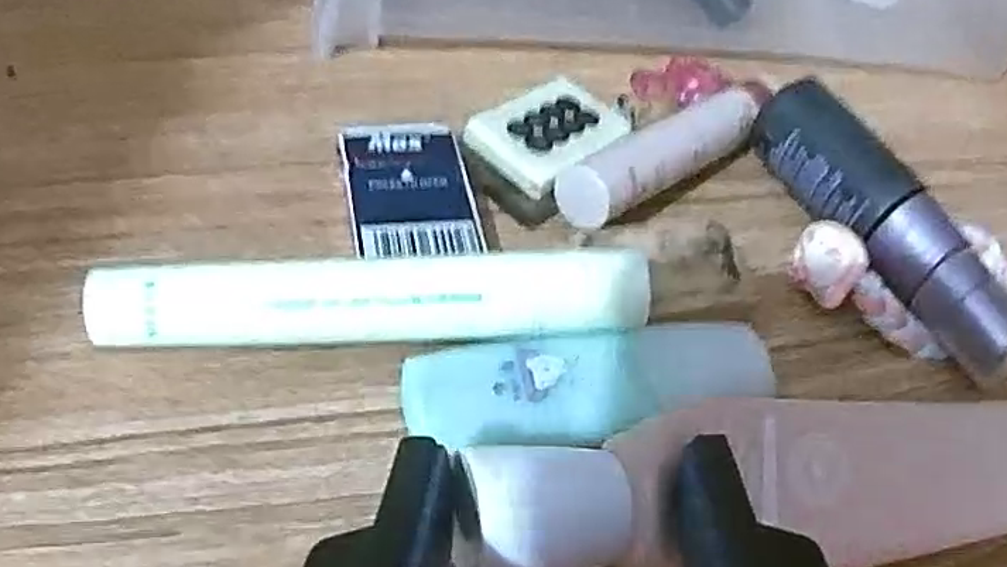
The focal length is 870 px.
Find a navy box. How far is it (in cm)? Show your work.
Location: (414, 187)
Endpoints: (348, 199), (470, 182)
Size in pixels = √((470 − 348)² + (199 − 182)²) = 123 px
Actual size ≈ 2.8 cm
Distance = focal length × actual size / size in pixels = 870 × 2.8 / 123 = 19.8 cm
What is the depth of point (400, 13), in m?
0.23
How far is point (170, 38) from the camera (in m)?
0.22
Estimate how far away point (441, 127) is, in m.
0.21
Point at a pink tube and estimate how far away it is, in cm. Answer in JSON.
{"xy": [795, 485], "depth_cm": 13.9}
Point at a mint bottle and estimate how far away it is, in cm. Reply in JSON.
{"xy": [584, 386], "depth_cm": 15.7}
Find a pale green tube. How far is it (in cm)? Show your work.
Location: (372, 300)
Endpoints: (365, 260), (368, 345)
Size in pixels = √((368 − 365)² + (345 − 260)²) = 85 px
Actual size ≈ 1.5 cm
Distance = focal length × actual size / size in pixels = 870 × 1.5 / 85 = 15.4 cm
